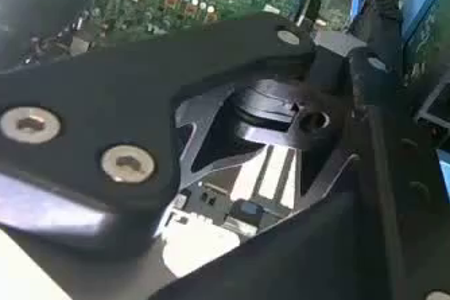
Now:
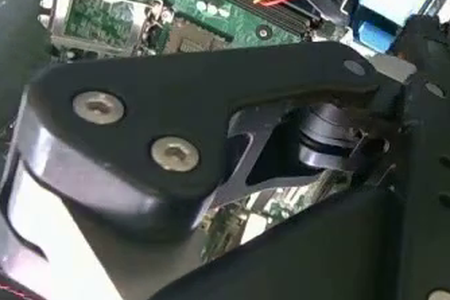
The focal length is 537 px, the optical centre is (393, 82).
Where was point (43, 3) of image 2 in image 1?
out of view
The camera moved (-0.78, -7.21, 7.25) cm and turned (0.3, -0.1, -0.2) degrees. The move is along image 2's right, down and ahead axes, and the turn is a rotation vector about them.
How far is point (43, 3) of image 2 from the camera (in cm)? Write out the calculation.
Match in image 1: out of view, so can't triangulate
Estimated depth ~ 33.5 cm
